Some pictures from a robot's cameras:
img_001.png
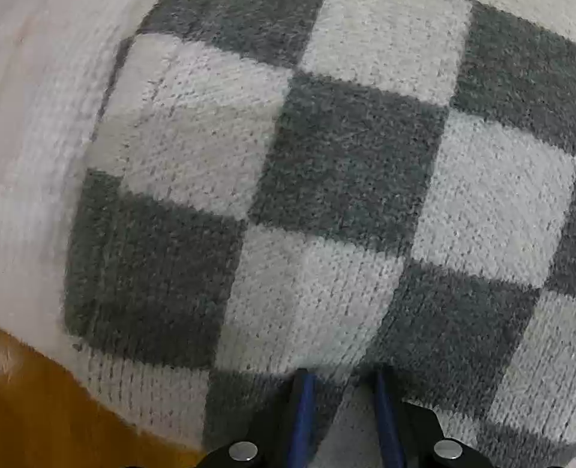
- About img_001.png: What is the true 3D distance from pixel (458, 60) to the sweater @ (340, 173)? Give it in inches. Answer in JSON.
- {"value_in": 2.0}
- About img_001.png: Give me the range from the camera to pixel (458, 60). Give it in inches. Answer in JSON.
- {"value_in": 3.7}
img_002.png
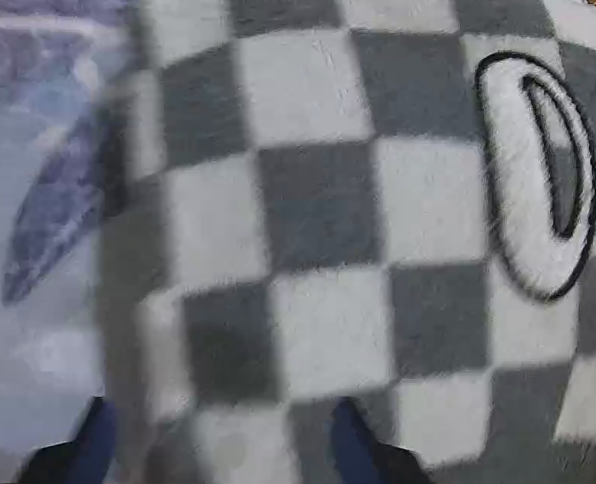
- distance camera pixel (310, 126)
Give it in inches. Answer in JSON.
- {"value_in": 6.2}
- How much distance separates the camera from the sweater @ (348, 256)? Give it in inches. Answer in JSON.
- {"value_in": 6.2}
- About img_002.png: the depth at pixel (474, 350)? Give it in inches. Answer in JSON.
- {"value_in": 6.1}
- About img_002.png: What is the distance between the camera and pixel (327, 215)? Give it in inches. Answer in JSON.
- {"value_in": 6.2}
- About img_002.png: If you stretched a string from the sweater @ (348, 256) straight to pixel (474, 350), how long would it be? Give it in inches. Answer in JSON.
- {"value_in": 2.2}
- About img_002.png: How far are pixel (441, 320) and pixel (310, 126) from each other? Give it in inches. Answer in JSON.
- {"value_in": 3.1}
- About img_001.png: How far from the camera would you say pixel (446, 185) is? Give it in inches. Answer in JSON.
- {"value_in": 3.7}
